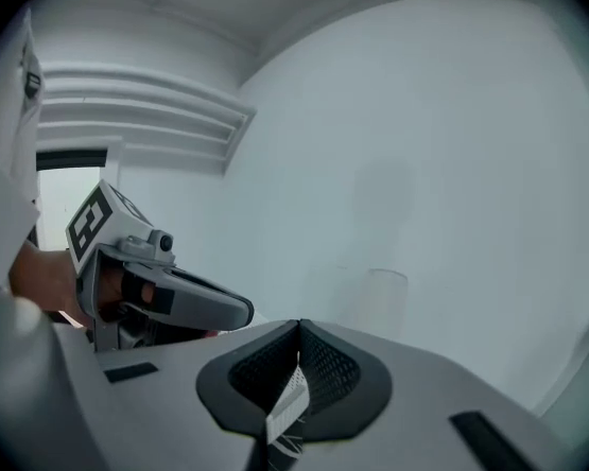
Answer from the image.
more remote of pixel (265, 221) and pixel (398, 286) ... pixel (265, 221)
depth to pixel (194, 142) (cm) ... 120
pixel (198, 265) z-depth (cm) ... 136
farther from camera (pixel (402, 246) vs pixel (362, 326)) ... pixel (402, 246)
